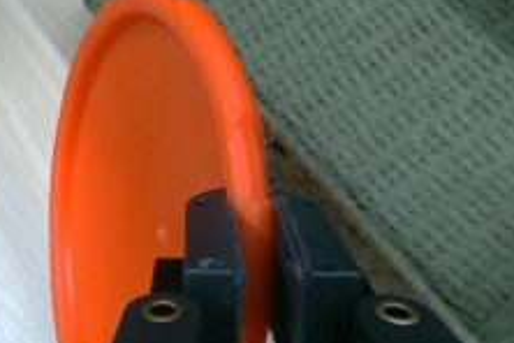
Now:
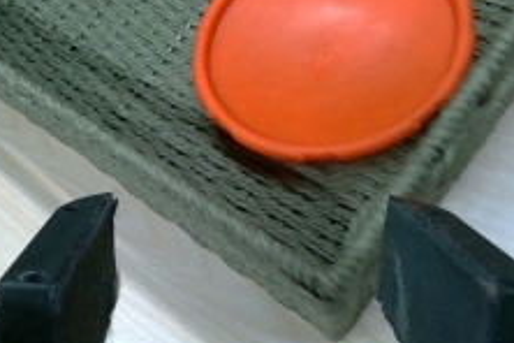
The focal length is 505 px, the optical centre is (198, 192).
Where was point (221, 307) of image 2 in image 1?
hidden
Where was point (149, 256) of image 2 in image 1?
hidden
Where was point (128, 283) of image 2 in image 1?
hidden
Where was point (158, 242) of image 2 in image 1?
hidden
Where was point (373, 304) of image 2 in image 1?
out of view
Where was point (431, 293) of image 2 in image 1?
on the gripper
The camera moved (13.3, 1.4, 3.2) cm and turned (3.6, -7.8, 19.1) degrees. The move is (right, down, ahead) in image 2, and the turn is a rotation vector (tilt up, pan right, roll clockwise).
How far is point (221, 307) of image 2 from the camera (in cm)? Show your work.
Same point in image 1: hidden, so can't triangulate
Depth ≈ 26.8 cm
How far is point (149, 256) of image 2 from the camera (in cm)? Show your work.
Same point in image 1: hidden, so can't triangulate
Depth ≈ 29.1 cm
